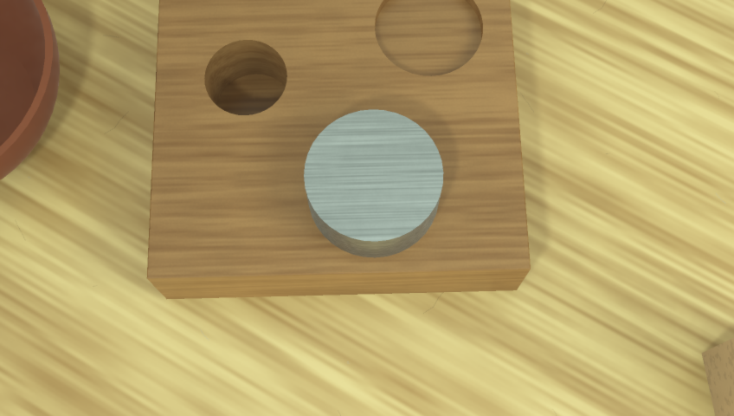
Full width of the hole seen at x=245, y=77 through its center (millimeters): 36
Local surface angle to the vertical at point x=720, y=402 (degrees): 0
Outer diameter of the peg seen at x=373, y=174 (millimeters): 55
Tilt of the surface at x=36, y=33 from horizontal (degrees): 64
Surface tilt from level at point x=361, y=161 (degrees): 0
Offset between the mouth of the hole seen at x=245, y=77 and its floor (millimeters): 35
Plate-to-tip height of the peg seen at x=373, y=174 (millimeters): 25
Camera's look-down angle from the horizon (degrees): 73
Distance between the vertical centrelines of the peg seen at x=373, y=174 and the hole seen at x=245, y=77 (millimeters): 77
